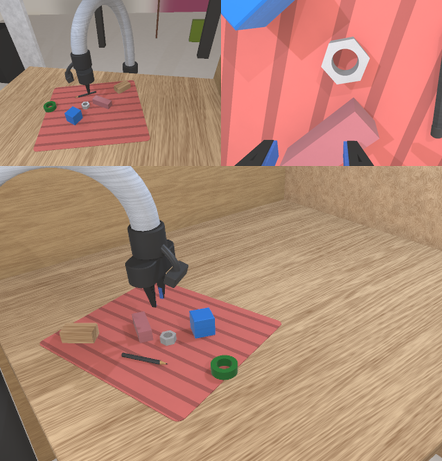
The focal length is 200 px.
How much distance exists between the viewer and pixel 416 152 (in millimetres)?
187

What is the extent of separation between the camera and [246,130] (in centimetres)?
19.3

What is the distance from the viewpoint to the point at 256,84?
177 millimetres

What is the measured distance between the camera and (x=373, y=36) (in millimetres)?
156

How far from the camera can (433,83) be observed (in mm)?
165

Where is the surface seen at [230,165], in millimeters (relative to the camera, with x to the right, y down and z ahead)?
(-107, 87, 208)

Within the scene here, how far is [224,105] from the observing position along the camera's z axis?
186mm

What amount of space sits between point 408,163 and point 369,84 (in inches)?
3.62

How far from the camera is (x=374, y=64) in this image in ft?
0.536

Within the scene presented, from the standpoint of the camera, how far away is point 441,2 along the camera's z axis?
145mm

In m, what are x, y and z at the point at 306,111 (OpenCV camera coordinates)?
(-0.023, 0.026, 0.182)

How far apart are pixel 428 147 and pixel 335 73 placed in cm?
11.7

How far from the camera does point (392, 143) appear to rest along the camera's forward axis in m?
0.186

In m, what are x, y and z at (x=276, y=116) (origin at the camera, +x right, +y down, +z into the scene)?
(-0.051, 0.031, 0.186)
